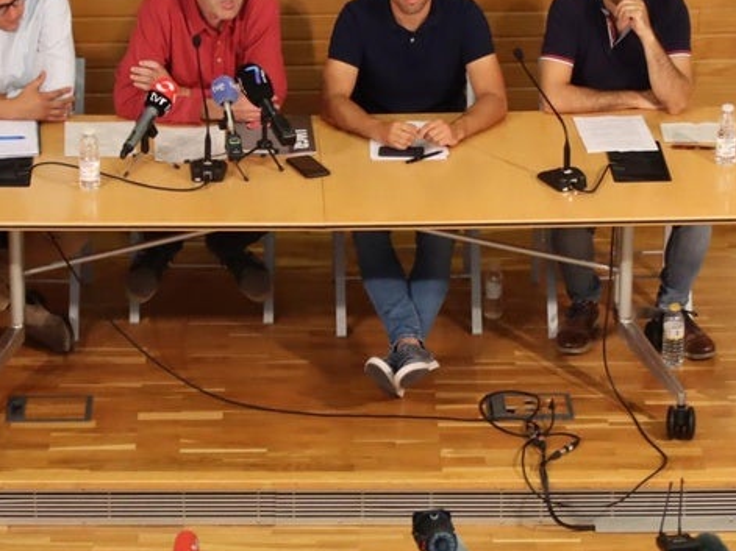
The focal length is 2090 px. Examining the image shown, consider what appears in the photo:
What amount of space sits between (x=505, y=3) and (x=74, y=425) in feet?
7.27

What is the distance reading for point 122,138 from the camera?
6332 mm

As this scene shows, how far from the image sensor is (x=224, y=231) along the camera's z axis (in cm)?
659

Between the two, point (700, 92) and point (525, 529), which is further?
point (700, 92)

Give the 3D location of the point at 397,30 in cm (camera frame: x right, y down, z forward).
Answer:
(9, -78, 667)

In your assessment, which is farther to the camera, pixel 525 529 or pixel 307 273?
pixel 307 273

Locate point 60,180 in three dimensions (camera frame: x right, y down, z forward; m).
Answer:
(-0.90, -0.28, 6.09)

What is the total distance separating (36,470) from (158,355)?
0.77 meters

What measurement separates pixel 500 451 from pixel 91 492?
1206mm

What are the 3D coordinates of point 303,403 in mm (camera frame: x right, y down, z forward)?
(-198, 395, 6442)

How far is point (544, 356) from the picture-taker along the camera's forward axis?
673 centimetres

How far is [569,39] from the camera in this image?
673 centimetres

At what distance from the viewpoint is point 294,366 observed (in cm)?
666

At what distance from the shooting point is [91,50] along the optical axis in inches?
291

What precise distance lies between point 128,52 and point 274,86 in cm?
48

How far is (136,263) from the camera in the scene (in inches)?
269

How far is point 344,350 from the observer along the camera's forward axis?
6.77 metres

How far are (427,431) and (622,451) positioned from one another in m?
0.58

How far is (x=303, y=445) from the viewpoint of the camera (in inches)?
245

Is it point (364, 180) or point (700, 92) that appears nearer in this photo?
point (364, 180)

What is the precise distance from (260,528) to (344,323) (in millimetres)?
1003
